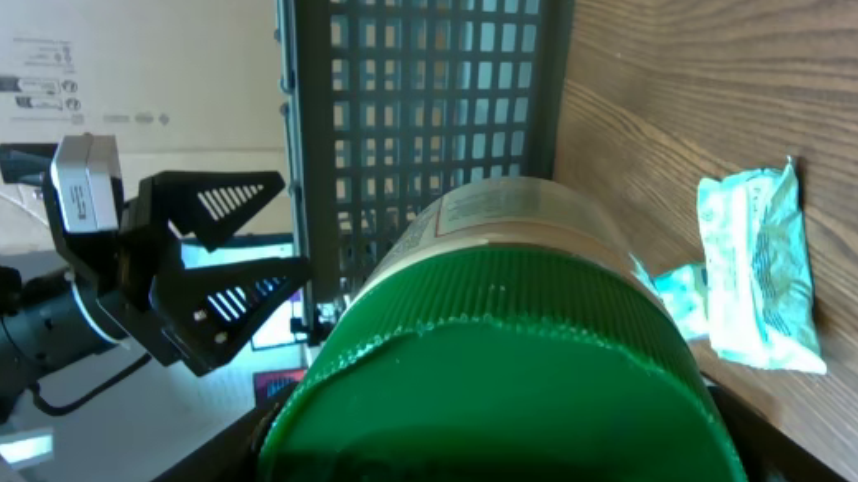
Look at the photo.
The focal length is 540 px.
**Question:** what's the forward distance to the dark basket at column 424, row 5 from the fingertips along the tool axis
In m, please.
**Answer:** About 0.429 metres.

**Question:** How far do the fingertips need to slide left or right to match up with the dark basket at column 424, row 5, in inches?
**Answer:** Left 3.1 inches.

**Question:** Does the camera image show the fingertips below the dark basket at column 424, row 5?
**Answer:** Yes.

